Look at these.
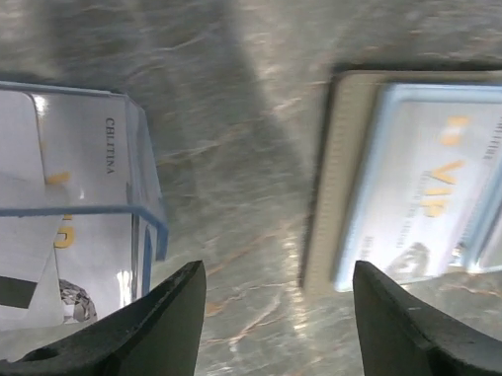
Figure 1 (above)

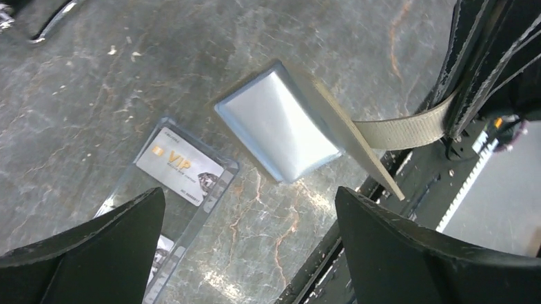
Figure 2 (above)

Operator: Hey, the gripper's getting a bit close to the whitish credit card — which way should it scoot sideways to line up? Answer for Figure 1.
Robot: Right
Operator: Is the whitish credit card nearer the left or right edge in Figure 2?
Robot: Left
